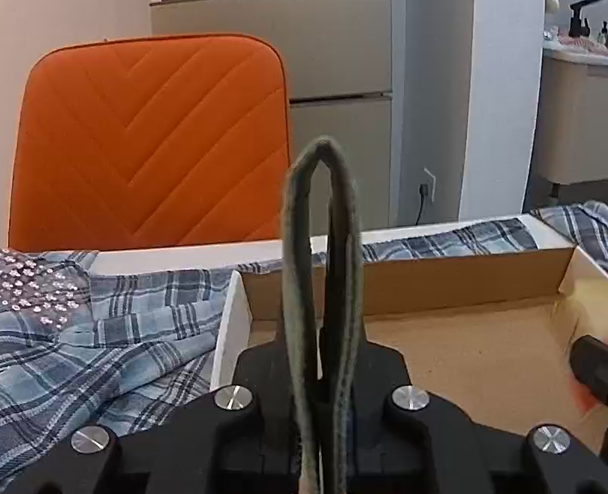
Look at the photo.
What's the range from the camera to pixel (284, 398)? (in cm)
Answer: ~8.7 cm
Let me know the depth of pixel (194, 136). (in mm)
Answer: ~431 mm
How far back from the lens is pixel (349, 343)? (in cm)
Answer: ~7.9 cm
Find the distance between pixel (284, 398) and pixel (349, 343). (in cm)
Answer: ~1.9 cm
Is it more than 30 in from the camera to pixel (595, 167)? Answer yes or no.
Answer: yes
